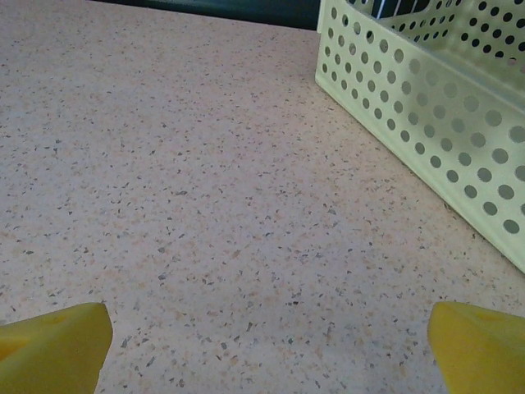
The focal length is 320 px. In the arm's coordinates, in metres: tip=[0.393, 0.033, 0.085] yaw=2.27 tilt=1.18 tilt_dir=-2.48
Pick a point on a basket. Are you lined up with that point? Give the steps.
Basket: at (431, 78)
Spot straight below the gripper: (253, 379)
Error right in the picture ≈ 0.103 m
Error up in the picture ≈ 0.152 m
Picture right, in the arm's axes = (cos(yaw), sin(yaw)) = (cos(2.27), sin(2.27)) = (-0.644, 0.765)
Picture up, in the arm's axes = (-sin(yaw), cos(yaw)) = (-0.765, -0.644)
Move = error right × picture right + error up × picture up = 0.103 × (-0.644, 0.765) + 0.152 × (-0.765, -0.644) = (-0.183, -0.019) m
Goal = tip + move = (0.393, 0.033) + (-0.183, -0.019) = (0.210, 0.014) m
Length of the move = √((-0.183)² + (-0.019)²) = 0.184 m
Lined up (within 0.02 m)? 0.184 ≥ 0.02, so no
